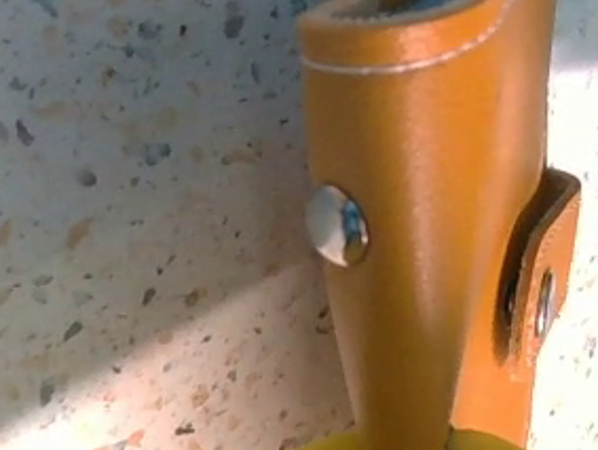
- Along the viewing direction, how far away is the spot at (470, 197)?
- ~67 mm.
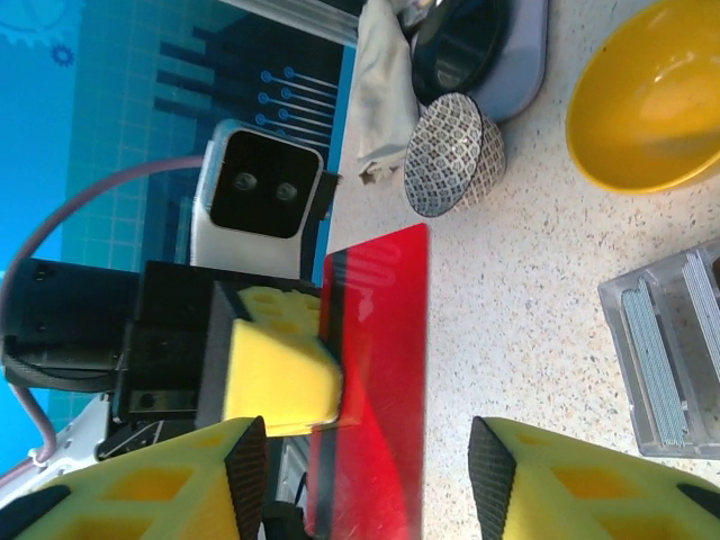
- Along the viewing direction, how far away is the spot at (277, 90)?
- ~779 mm.
